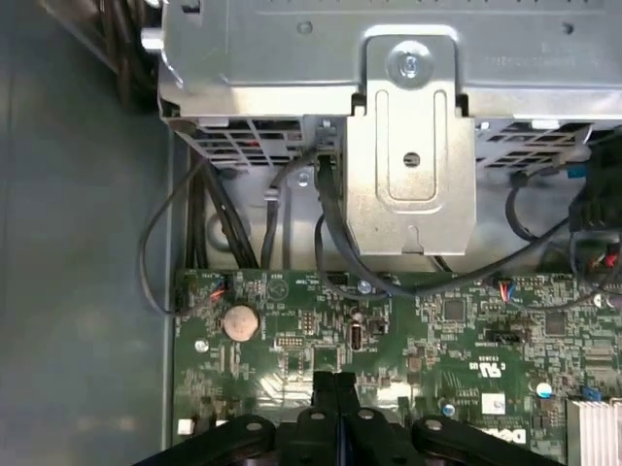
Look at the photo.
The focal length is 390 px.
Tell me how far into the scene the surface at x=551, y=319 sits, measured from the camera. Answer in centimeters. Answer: 22.0cm
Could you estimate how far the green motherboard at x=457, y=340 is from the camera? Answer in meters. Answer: 0.221m
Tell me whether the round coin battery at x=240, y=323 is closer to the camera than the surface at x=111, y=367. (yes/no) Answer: no
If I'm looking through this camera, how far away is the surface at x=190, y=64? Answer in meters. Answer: 0.149m
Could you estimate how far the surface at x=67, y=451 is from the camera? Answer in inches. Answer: 5.2in
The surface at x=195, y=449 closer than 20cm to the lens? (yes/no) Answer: yes
